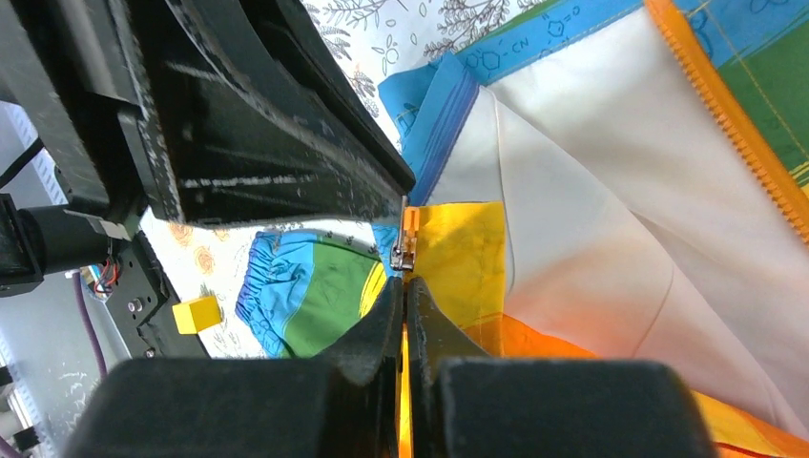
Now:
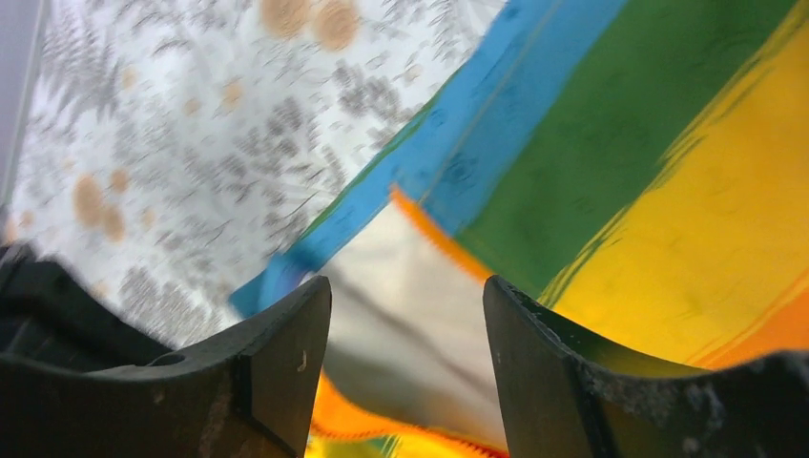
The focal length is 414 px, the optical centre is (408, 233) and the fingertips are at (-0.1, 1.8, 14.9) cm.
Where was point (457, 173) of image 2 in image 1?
out of view
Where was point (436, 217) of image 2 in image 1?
[704, 35]
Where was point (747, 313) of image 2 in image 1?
out of view
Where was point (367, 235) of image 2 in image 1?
[587, 44]
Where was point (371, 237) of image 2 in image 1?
[592, 49]
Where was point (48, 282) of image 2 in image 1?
out of view
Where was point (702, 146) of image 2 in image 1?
out of view
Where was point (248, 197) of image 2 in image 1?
out of view
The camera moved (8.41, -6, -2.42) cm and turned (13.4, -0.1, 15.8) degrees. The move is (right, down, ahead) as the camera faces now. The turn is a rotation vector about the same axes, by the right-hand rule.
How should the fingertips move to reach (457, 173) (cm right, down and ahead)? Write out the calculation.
Same point in image 1: out of view, so can't triangulate
Depth by eye: about 19.5 cm
Right of the camera = (x - centre x) * depth / focal length = (457 - 408) * 19.5 / 414 = 2.3 cm
Down from the camera = (y - centre y) * depth / focal length = (173 - 233) * 19.5 / 414 = -2.8 cm
From the fingertips = (right, down, depth) - fingertips = (2.3, -2.8, 19.5) - (-0.1, 1.8, 14.9) = (2.4, -4.6, 4.6) cm
Is that point where the fingertips would close? no
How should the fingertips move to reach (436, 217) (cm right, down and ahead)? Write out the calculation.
Same point in image 1: (704, 35)
Lens distortion: small
With the camera's turn undone = (704, 35) rotated by (-13.4, 0.1, -15.8) degrees = (630, 79)
Shift in x = 630 - 436 = 194 px
Pixels from centre = 630 - 408 = 222 px
Depth = (focal length * move right - pixels from centre * move ahead) / shift = (414 * 8.41 - 222 * (-2.42)) / 194 = (3481.74 - (-537.24)) / 194 = 4018.98 / 194 = 20.7 cm
Right of the camera = (x - centre x) * depth / focal length = (436 - 408) * 20.7 / 414 = 1.4 cm
Down from the camera = (y - centre y) * depth / focal length = (217 - 233) * 20.7 / 414 = -0.8 cm
From the fingertips = (right, down, depth) - fingertips = (1.4, -0.8, 20.7) - (-0.1, 1.8, 14.9) = (1.5, -2.6, 5.8) cm
Is that point where the fingertips would close? no
